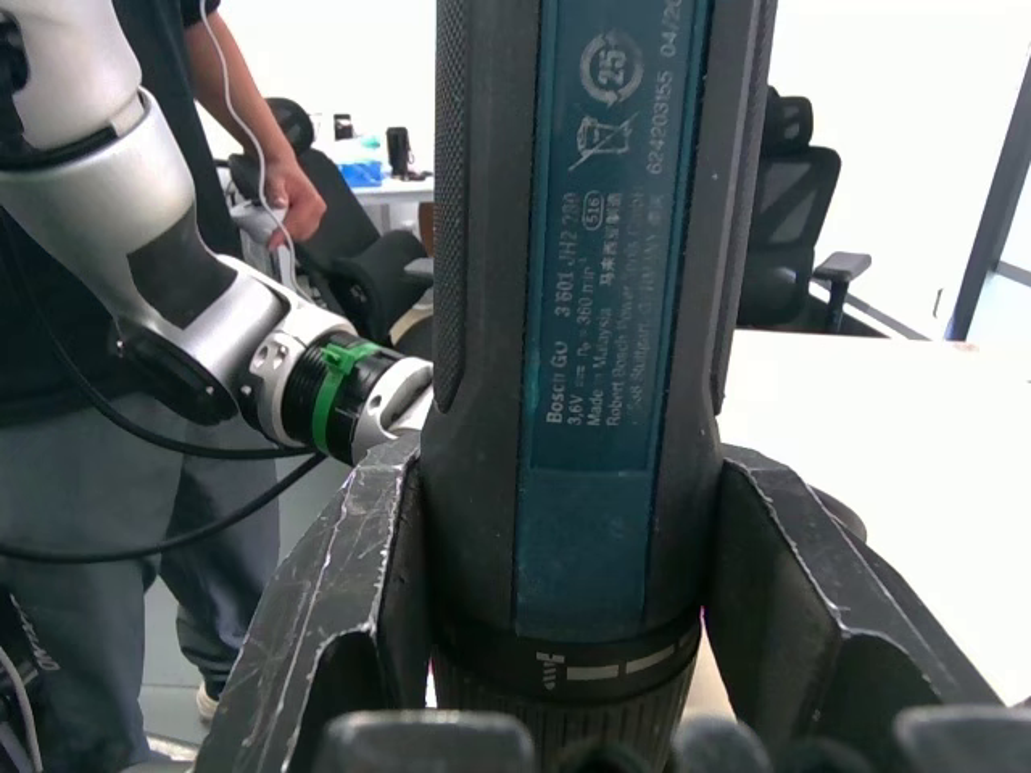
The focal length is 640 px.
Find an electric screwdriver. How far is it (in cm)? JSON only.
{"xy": [600, 121], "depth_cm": 5.9}
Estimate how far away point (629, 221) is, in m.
0.06
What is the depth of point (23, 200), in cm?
21.6
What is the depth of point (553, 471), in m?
0.07
